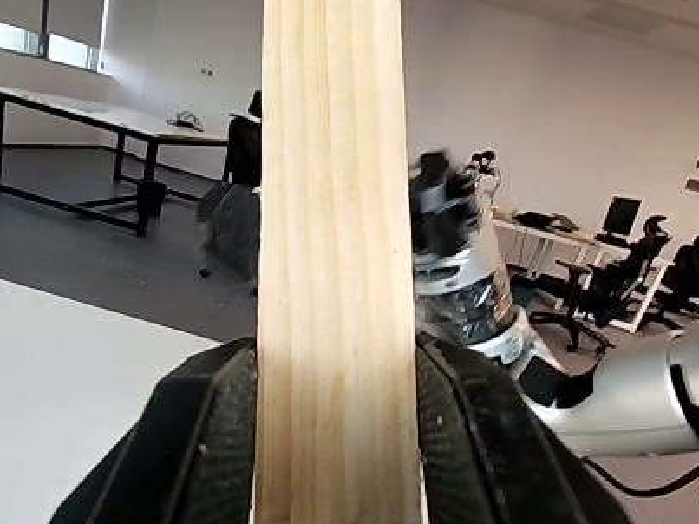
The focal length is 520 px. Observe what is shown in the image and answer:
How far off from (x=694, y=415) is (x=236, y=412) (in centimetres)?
31.4

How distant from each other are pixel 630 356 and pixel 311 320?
0.305m

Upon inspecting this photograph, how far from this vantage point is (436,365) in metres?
0.083

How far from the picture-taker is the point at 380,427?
0.088m

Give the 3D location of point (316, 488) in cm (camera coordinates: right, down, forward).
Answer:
(-0.5, 3.8, 8.5)

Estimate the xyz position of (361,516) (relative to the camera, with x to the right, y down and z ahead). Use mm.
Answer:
(2, 42, 83)

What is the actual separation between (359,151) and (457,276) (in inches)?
8.14

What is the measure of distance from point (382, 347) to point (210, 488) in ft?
0.132

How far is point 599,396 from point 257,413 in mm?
301

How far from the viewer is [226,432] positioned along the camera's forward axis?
0.233ft

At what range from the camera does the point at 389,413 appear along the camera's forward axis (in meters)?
0.089

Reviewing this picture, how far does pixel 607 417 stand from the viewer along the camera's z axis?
0.325m

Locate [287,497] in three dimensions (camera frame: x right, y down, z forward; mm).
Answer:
(-10, 40, 85)

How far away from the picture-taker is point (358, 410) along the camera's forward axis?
88mm

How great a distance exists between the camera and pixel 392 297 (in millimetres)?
95

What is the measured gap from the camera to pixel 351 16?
116mm

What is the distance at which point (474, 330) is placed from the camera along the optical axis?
12.68 inches
